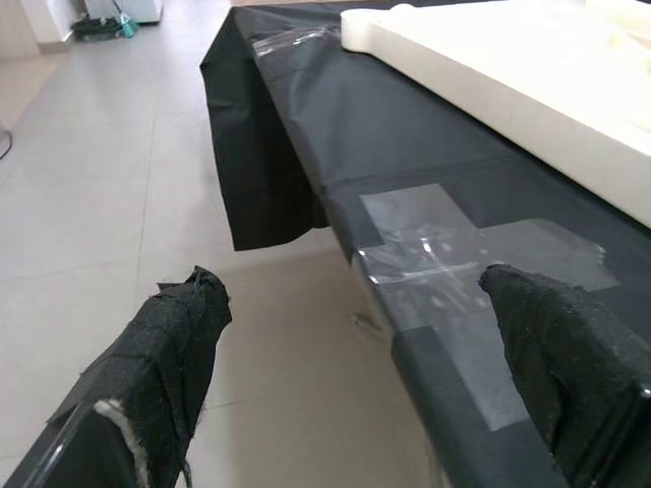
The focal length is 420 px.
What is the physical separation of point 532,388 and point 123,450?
0.074 m

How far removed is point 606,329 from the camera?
0.224 ft

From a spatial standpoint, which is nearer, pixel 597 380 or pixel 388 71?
pixel 597 380

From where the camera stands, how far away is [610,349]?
6.5 centimetres

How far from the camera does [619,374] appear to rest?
6.2cm

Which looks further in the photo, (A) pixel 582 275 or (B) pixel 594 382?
(A) pixel 582 275

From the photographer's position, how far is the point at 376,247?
0.765ft

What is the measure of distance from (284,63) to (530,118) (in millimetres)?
275

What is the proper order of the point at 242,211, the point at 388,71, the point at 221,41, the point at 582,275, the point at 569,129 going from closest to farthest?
1. the point at 582,275
2. the point at 569,129
3. the point at 388,71
4. the point at 221,41
5. the point at 242,211

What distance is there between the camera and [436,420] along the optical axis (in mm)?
158

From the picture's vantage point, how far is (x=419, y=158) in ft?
1.005

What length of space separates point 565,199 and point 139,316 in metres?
0.263

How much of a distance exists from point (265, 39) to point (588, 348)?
56.0cm

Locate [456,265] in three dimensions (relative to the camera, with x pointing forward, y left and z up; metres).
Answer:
(0.217, -0.066, -0.011)

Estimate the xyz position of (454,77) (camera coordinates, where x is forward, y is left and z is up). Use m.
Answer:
(0.376, -0.113, 0.152)

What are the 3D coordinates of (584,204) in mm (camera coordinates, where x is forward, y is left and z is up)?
(258, -159, 25)

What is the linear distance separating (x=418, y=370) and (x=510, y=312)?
3.46 inches

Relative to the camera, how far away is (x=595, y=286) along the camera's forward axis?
20.2 centimetres

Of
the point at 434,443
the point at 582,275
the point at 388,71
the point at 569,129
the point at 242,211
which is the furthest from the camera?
the point at 242,211

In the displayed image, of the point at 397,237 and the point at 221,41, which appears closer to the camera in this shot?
the point at 397,237

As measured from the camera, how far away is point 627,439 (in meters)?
0.060

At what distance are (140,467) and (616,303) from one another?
0.208m

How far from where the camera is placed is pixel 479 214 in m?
0.249
